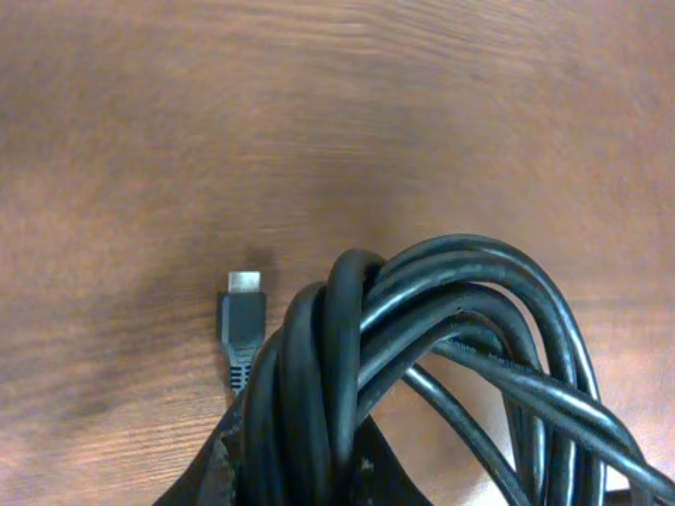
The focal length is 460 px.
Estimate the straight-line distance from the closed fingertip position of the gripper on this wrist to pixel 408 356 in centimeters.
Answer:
2.5

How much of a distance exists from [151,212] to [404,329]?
14.4cm

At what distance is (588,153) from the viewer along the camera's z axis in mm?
312

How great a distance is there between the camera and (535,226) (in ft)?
0.94

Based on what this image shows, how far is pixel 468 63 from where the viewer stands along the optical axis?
0.28 meters

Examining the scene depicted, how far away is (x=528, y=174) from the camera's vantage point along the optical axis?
0.29 metres

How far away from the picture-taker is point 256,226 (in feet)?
0.70

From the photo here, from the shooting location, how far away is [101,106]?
193 millimetres

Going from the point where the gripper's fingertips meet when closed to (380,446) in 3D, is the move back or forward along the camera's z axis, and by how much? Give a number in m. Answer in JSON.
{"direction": "back", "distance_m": 0.024}

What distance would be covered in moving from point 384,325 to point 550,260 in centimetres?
22.8

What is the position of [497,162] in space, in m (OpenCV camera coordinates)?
(0.095, -0.054, 0.279)

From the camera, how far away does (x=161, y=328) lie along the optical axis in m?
0.19

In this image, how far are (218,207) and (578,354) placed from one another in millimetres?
153

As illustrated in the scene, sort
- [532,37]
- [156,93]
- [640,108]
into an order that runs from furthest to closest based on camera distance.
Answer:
[640,108], [532,37], [156,93]

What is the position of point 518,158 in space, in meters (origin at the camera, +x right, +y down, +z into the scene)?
(0.110, -0.058, 0.287)

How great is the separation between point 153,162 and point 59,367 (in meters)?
0.09

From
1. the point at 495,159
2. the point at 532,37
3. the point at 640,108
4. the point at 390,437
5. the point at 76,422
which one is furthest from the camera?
the point at 640,108

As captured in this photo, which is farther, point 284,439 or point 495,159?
point 495,159

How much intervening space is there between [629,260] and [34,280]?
34.6 centimetres

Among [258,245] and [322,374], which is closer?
[322,374]

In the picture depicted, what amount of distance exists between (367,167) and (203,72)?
94mm

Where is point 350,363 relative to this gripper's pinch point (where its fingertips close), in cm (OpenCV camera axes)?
(0.9, -1.5, -1.7)

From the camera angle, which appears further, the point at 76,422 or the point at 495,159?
the point at 495,159

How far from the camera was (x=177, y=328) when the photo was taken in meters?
0.20

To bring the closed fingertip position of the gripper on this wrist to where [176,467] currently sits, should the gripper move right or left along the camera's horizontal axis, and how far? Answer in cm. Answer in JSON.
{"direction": "left", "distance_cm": 6.1}

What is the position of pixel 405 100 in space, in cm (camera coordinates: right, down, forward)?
(3.8, -8.5, 25.8)

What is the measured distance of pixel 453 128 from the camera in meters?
0.27
